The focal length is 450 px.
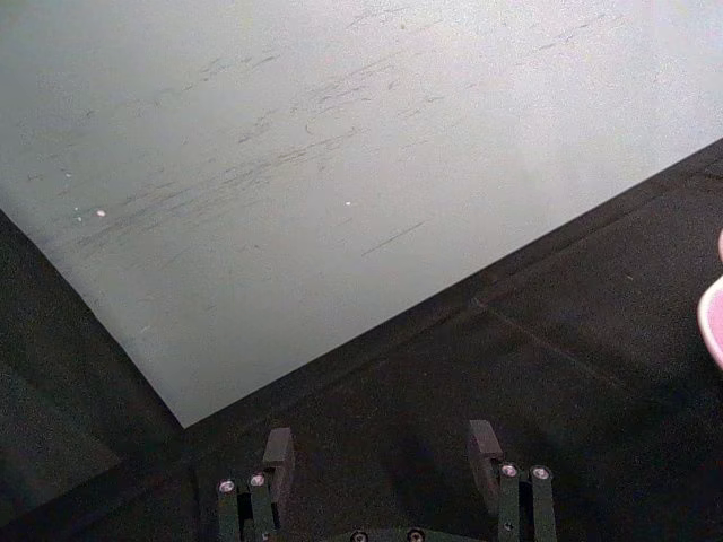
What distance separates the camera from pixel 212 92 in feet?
1.998

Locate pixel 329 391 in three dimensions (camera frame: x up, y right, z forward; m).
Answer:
(-0.111, -0.030, 0.388)

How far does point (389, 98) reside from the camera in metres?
0.694

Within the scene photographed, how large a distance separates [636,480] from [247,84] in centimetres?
61.5

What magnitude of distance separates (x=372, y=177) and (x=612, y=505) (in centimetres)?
56.8

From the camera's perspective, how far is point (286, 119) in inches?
25.66

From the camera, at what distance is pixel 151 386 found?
686mm

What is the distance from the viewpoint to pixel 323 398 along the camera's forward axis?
1.257 ft

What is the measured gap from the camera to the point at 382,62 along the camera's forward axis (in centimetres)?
67.4

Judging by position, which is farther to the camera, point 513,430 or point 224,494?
point 513,430

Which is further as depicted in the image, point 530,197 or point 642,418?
point 530,197

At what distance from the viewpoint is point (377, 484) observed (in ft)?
0.962

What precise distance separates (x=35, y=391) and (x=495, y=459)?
615 millimetres

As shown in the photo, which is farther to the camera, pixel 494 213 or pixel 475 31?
pixel 494 213

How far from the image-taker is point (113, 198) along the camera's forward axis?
609 millimetres

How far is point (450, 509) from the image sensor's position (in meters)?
0.263

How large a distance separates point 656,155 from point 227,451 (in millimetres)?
989

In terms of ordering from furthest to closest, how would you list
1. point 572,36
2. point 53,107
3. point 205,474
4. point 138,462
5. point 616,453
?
point 572,36, point 53,107, point 138,462, point 205,474, point 616,453

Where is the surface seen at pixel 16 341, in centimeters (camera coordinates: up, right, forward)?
(-9.5, -42.8, 54.3)

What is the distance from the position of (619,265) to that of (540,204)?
49.0cm

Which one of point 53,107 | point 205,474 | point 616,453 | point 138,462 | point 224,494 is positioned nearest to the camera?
point 224,494

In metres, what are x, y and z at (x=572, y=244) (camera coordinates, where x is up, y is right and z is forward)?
(0.020, 0.208, 0.442)

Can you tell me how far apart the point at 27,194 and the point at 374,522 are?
59.5 centimetres
